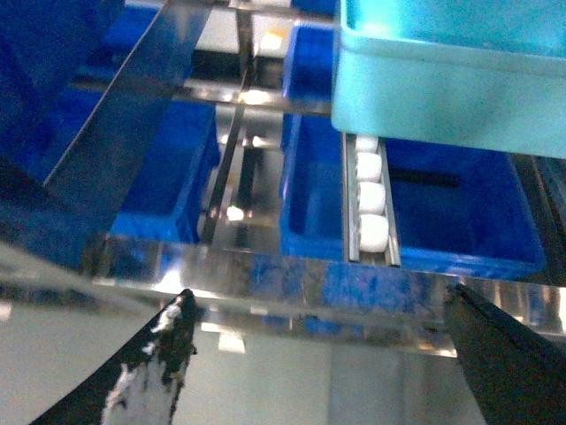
The gripper is lined up with the turquoise bin once it moves 12.7 cm to the right and 2.8 cm up.
Along the gripper's pointing direction, the turquoise bin lies ahead of the fingertips by 22.1 cm.
